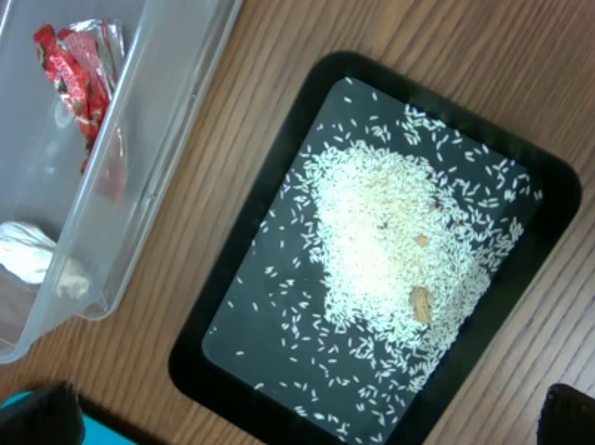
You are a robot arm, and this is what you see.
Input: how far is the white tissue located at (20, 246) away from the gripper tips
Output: 14 in
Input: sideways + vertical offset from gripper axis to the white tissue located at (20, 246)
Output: 9 in left; 4 in down
